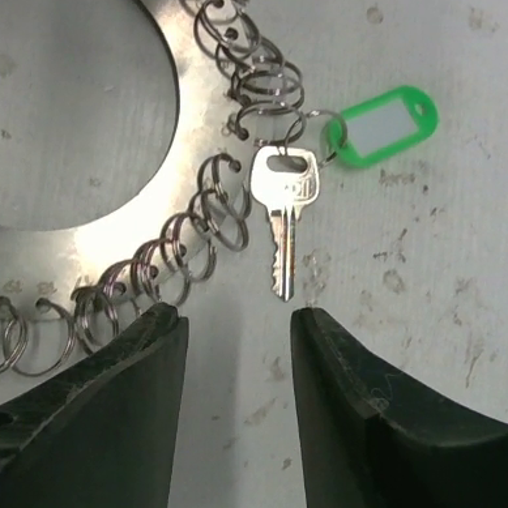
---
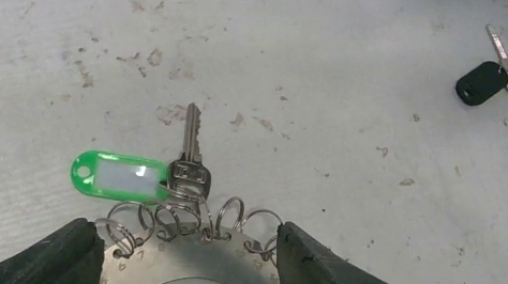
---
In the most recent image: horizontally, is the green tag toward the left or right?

left

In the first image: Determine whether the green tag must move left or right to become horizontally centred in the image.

left

